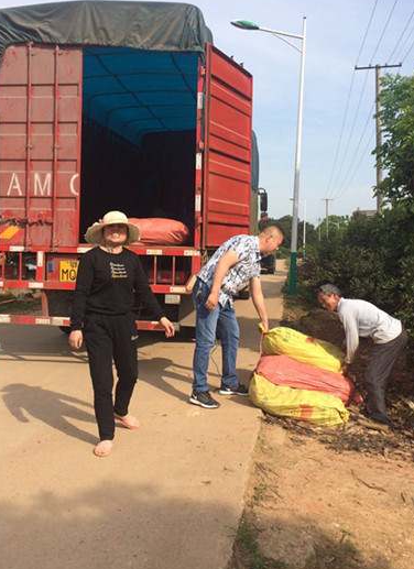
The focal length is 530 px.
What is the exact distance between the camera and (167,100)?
855cm

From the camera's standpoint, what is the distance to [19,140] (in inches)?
229

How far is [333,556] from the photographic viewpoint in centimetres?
272

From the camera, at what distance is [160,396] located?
5.13 meters

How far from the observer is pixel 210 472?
3.54 metres

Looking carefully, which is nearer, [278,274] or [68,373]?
[68,373]

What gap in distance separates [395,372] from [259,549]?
3.51 m

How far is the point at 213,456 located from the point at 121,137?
7.23 meters

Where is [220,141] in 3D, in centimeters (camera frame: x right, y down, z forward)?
(16, -170, 625)

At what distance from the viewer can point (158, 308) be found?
4229 millimetres

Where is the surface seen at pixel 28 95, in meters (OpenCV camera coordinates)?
(-1.97, -2.09, 5.72)

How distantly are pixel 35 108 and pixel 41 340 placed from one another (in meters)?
3.44

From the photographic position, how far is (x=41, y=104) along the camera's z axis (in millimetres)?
5752

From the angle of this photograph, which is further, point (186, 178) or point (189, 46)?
point (186, 178)

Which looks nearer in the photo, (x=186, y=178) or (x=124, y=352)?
(x=124, y=352)

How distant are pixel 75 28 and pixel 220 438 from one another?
4.40 meters

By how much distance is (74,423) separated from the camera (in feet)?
14.5

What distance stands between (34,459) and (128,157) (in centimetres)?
737

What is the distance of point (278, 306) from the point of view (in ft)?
39.2

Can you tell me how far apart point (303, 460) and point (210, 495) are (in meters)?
0.93

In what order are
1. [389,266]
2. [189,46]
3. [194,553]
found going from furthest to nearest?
[389,266] → [189,46] → [194,553]

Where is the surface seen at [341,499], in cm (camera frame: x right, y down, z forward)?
(82, 130, 332)

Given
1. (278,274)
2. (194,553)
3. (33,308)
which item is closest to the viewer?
(194,553)
